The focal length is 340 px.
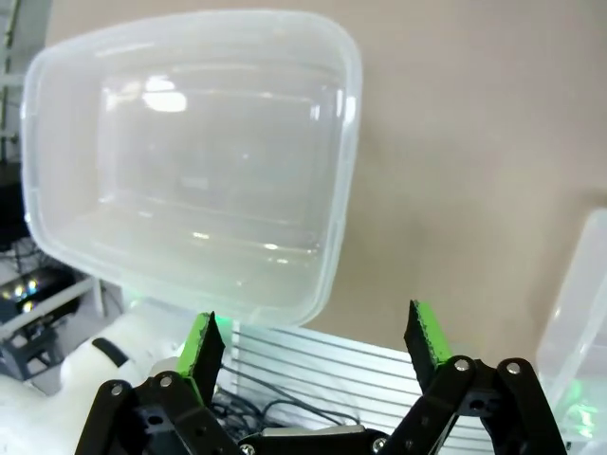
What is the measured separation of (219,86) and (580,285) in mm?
399

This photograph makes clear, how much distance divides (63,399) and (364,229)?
1.318 ft

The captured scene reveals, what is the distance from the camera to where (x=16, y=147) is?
166.5cm

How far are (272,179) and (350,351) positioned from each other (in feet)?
1.039

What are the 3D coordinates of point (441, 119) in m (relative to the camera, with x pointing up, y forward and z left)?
(0.095, 0.257, -0.113)

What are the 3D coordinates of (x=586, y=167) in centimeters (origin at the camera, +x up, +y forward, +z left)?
(6.0, 22.7, -25.1)

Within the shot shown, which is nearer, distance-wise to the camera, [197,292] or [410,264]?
[197,292]

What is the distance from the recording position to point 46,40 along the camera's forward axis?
0.342 meters

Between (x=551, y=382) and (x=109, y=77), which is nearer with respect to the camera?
(x=551, y=382)

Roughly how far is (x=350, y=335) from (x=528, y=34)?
0.332 meters

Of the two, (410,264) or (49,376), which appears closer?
(410,264)

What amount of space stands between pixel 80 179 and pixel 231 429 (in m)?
0.529

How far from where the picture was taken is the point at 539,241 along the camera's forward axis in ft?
0.848

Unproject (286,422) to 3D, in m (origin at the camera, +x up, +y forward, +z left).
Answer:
(-0.348, 0.578, 0.031)

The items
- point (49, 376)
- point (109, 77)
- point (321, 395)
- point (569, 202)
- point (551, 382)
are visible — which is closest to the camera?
point (569, 202)

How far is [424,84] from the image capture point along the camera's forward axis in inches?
9.96

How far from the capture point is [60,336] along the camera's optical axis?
2027 millimetres

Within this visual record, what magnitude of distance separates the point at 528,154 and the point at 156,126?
1.180ft

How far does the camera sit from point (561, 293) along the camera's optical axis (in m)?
0.263

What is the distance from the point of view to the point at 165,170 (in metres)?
0.340

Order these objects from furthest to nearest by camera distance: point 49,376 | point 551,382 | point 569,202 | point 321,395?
point 49,376 > point 321,395 > point 551,382 > point 569,202

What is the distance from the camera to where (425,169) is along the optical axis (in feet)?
0.893

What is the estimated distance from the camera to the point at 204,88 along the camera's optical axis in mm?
304
